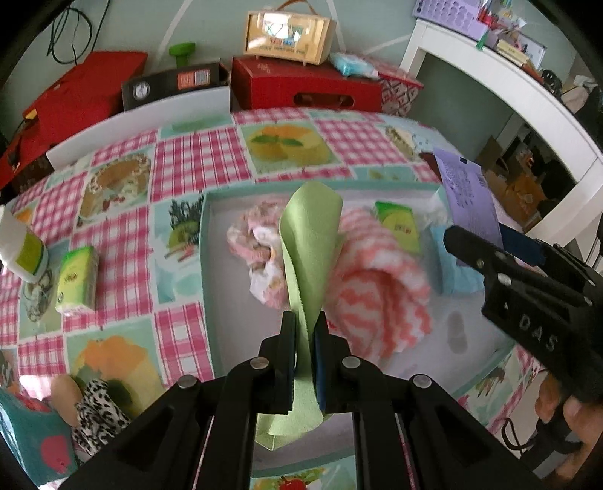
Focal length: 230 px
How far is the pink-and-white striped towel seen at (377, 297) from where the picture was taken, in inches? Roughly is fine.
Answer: The pink-and-white striped towel seen at (377, 297) is at a depth of 6 in.
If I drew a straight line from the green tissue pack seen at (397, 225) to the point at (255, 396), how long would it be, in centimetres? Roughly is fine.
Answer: The 3D distance between the green tissue pack seen at (397, 225) and the point at (255, 396) comes to 20 cm.
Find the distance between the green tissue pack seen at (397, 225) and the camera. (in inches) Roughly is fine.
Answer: In this image, the depth of the green tissue pack seen at (397, 225) is roughly 8 in.
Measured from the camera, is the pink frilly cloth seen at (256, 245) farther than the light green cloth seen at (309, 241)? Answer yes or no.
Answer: Yes.
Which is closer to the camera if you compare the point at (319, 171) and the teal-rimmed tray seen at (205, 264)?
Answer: Depth-wise, of the point at (319, 171) and the teal-rimmed tray seen at (205, 264), the nearer is the teal-rimmed tray seen at (205, 264).
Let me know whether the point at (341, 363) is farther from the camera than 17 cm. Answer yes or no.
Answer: No.
